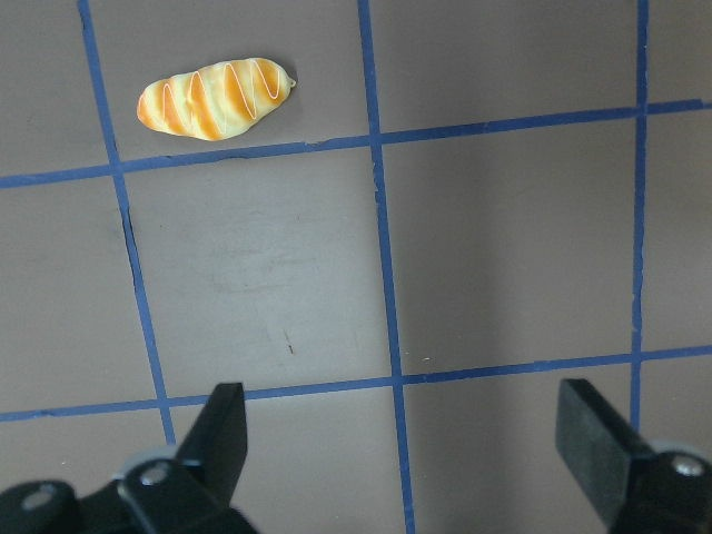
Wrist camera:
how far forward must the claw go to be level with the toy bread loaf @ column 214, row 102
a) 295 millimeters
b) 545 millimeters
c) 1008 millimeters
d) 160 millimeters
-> a
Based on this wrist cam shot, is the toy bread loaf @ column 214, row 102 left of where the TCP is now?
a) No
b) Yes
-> b
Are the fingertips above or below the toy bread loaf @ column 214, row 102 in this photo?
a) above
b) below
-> b
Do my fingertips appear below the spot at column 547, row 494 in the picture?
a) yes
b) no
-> b
